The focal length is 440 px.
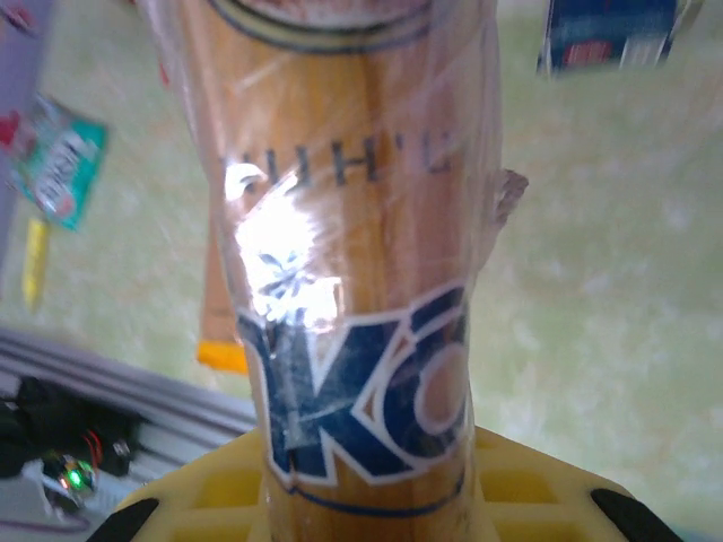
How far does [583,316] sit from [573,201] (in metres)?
0.09

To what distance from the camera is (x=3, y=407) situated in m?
0.49

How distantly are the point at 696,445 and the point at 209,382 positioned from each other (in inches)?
16.51

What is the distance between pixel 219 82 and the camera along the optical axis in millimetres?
53

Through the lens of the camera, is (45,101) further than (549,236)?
Yes

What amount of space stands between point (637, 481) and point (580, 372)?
0.270ft

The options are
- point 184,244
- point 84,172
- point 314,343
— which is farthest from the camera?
point 84,172

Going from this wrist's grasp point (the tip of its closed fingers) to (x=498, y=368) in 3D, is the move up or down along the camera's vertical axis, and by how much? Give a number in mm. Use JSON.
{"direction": "down", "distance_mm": 41}

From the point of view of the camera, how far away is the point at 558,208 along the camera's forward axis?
34.7cm

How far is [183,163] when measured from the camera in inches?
19.78

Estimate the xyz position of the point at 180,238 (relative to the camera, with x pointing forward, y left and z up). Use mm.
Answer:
(492, 207, 37)

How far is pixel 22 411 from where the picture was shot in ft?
1.54

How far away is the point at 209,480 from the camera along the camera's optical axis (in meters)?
0.07

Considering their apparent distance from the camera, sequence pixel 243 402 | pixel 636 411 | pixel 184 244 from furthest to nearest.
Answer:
pixel 184 244 → pixel 243 402 → pixel 636 411

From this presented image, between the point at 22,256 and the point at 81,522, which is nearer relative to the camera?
the point at 81,522

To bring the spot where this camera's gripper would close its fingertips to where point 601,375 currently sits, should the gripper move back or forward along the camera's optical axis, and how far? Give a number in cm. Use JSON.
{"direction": "forward", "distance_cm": 23.1}

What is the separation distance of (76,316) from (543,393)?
540mm

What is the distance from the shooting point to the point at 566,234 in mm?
343

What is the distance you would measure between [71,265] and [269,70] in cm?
62.2

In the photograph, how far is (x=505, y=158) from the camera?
1.204ft

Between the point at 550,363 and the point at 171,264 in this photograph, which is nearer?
the point at 550,363

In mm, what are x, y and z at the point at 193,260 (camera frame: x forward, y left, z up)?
(481, 187, 13)

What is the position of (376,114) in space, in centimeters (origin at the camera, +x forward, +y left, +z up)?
(5.1, -0.1, 1.8)

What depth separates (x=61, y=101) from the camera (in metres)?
0.60

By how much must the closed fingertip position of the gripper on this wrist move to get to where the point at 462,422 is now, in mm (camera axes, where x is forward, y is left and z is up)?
(-32, -12, 15)

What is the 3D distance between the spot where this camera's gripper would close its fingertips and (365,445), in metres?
0.04

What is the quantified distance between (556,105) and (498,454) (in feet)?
1.17
